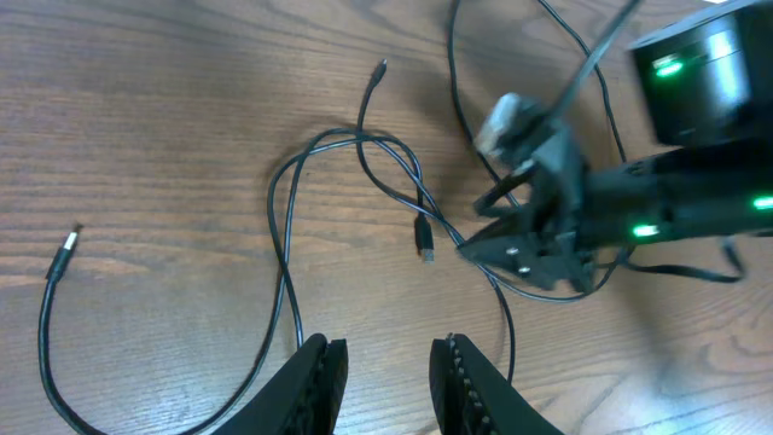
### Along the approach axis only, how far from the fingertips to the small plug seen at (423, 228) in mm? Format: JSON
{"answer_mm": 269}

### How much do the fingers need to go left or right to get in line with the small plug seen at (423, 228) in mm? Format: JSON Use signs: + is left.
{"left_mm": -33}

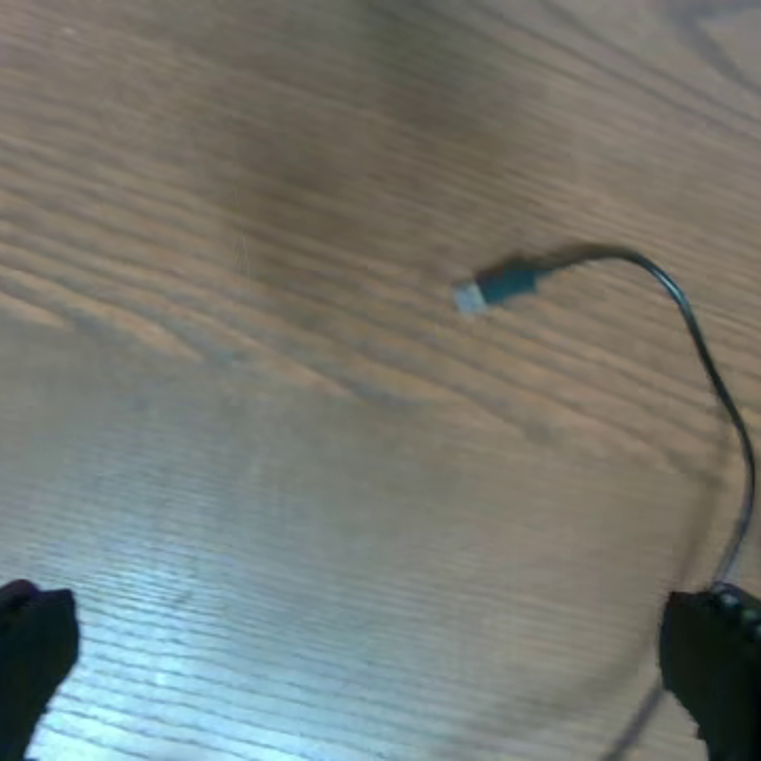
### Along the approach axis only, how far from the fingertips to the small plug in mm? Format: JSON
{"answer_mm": 263}

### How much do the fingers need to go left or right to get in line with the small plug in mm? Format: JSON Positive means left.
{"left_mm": -65}

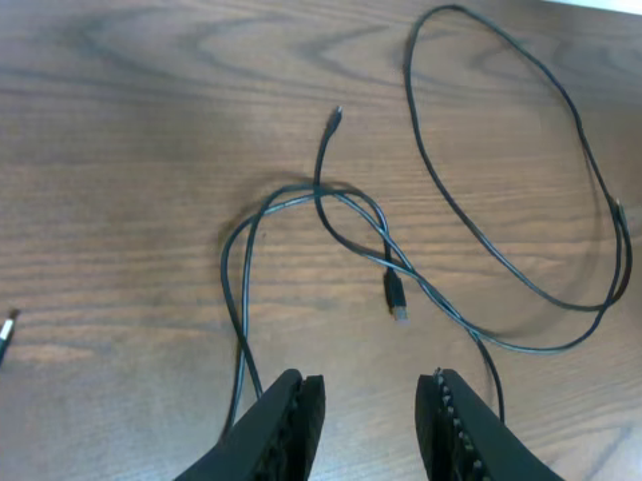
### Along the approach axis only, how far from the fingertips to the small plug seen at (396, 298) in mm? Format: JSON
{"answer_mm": 254}

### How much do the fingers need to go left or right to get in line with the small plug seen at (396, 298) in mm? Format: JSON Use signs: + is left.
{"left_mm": -23}

